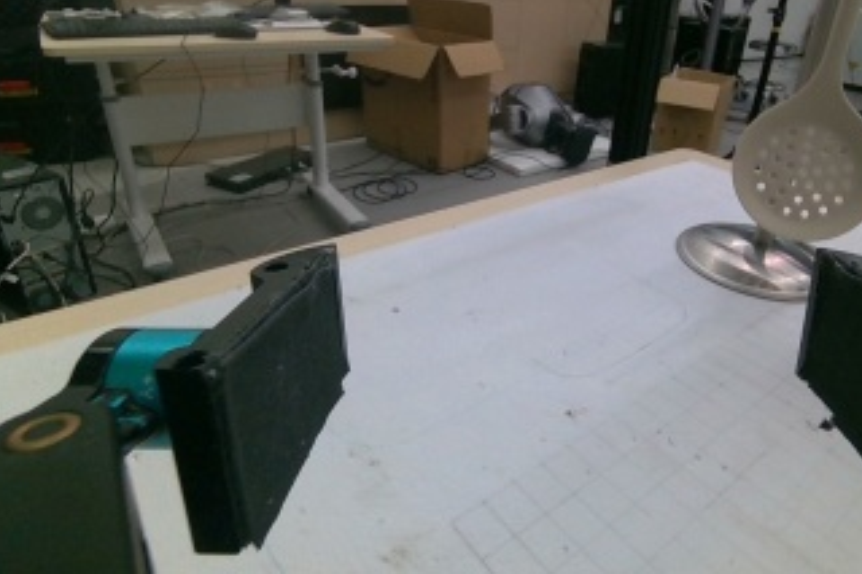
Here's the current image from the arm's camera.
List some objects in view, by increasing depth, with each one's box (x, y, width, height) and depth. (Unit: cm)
black keyboard: [40, 16, 202, 24]; 130.5 cm
white desk: [40, 30, 351, 245]; 168.2 cm
cardboard box: [649, 67, 86, 89]; 279.4 cm
black computer tower: [574, 43, 51, 76]; 336.7 cm
black computer tower: [673, 16, 76, 59]; 386.4 cm

